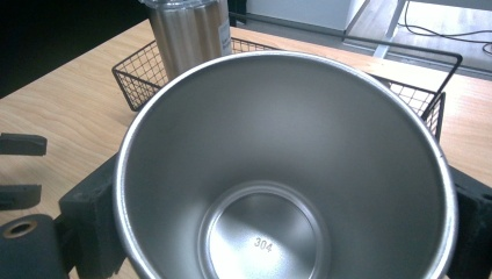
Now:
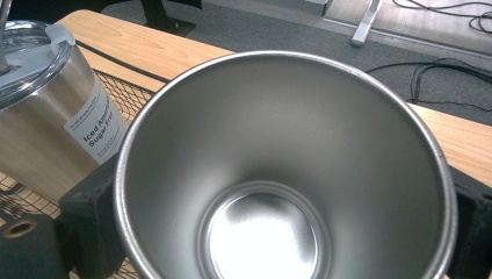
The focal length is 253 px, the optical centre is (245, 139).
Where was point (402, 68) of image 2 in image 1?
hidden
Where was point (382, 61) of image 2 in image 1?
hidden
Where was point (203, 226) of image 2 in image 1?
moved
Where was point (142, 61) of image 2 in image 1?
hidden
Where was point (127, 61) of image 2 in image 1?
hidden
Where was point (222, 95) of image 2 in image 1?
moved
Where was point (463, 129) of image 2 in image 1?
[467, 81]
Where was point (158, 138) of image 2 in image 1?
on the gripper
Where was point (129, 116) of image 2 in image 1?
hidden
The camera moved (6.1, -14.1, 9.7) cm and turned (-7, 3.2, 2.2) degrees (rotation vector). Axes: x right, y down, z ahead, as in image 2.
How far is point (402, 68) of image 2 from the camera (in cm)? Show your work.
Match in image 1: hidden, so can't triangulate
Depth by eye ≈ 133.6 cm
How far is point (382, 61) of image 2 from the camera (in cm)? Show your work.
Match in image 1: hidden, so can't triangulate
Depth by eye ≈ 136.8 cm
